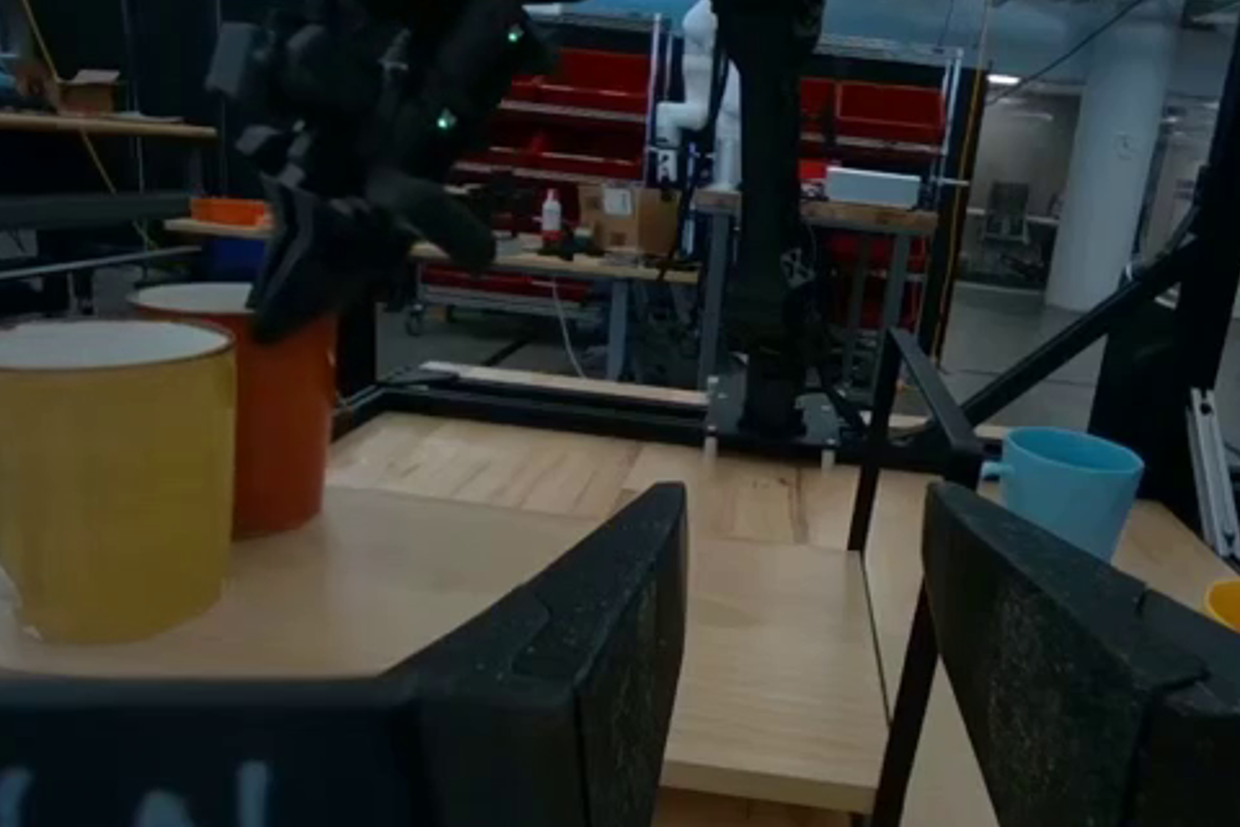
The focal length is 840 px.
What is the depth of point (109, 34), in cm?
368.4
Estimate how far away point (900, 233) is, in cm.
270.0
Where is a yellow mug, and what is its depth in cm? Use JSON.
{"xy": [91, 479], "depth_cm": 31.0}
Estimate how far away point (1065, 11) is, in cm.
445.4
